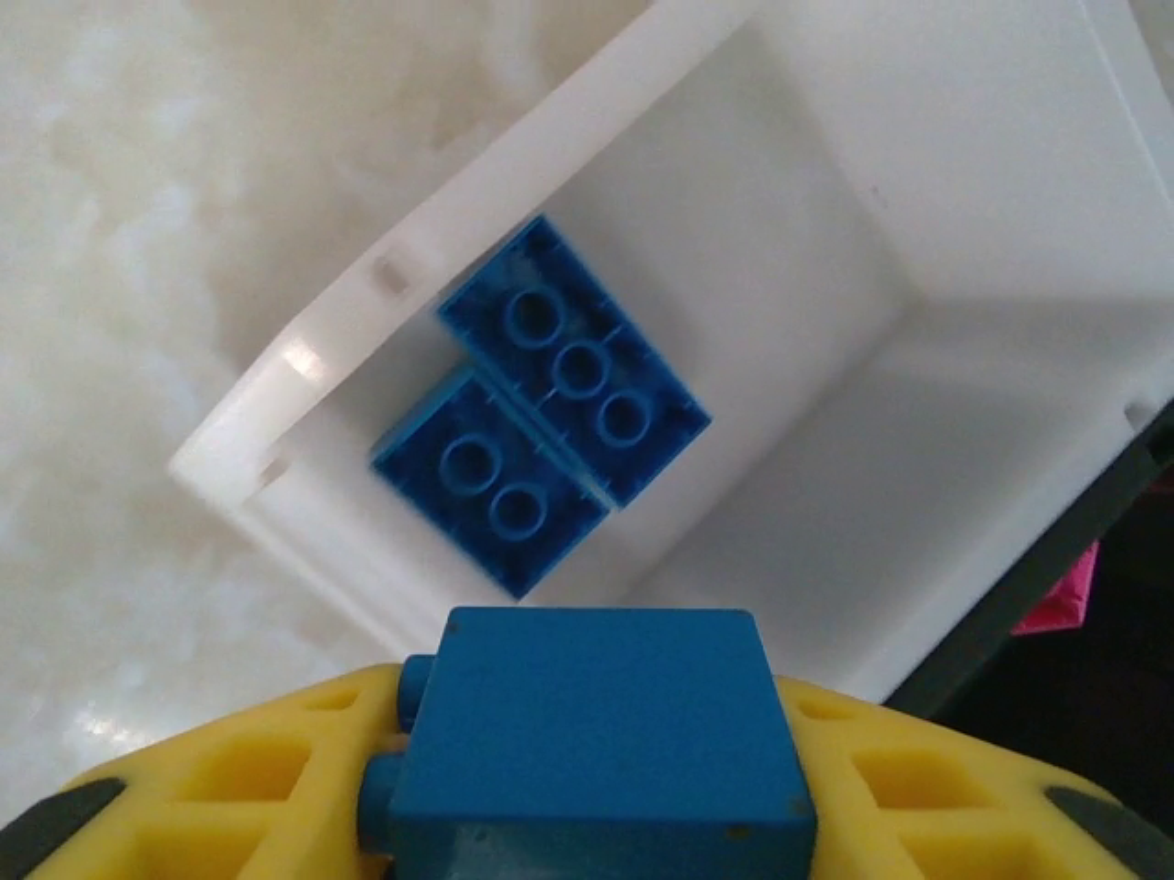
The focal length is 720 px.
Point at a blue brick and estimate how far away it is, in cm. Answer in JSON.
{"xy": [589, 743], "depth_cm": 7.1}
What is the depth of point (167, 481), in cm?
16.8
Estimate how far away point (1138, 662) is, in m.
0.218
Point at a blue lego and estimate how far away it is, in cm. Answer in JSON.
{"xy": [532, 312], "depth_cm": 16.1}
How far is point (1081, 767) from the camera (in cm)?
20.8
